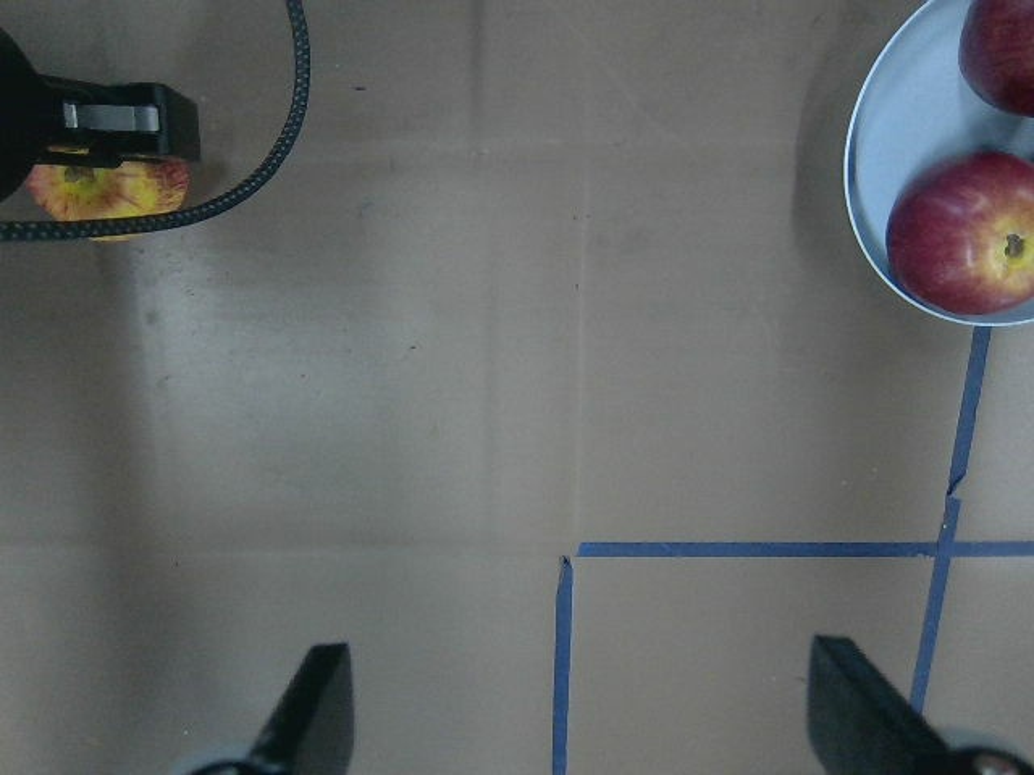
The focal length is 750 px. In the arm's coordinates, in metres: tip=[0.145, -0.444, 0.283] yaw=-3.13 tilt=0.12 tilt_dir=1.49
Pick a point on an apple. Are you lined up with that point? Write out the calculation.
Apple: pixel (960, 226)
Spot straight below the gripper: (547, 387)
Offset right in the image ≈ 0.191 m
Offset up in the image ≈ 0.090 m
Image right, in the arm's axes = (cos(yaw), sin(yaw)) = (cos(-3.13), sin(-3.13)) = (-1.000, -0.012)
Image up, in the arm's axes = (-sin(yaw), cos(yaw)) = (0.012, -1.000)
Move = offset right × image right + offset up × image up = 0.191 × (-1.000, -0.012) + 0.090 × (0.012, -1.000) = (-0.190, -0.092) m
New position = tip + move = (0.145, -0.444) + (-0.190, -0.092) = (-0.045, -0.536) m
Distance to move = √((-0.190)² + (-0.092)²) = 0.211 m
Lined up (within 0.02 m)? 0.211 ≥ 0.02, so no
